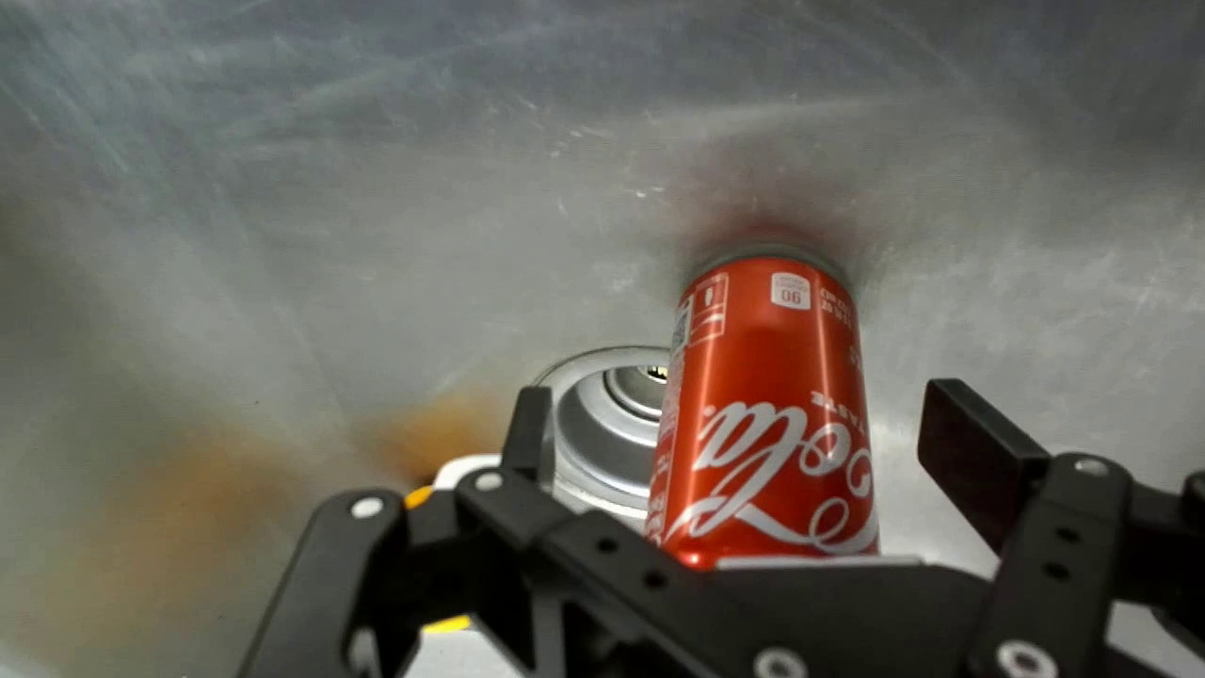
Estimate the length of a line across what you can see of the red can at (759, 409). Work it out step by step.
True size ≈ 5.4 cm
Endpoints: (661, 417), (865, 401)
Apparent size = √((865 - 661)² + (417 - 401)²) = 205 px
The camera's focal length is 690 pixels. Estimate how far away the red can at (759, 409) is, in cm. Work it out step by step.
Distance from the camera = focal length × true size / apparent size = 690 × 5.4 / 205 = 18.2 cm
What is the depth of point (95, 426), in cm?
22.4
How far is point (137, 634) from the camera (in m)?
0.24
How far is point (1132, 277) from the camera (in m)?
0.19
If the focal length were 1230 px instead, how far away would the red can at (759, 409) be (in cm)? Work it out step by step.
Distance from the camera = focal length × true size / apparent size = 1230 × 5.4 / 205 = 32.4 cm
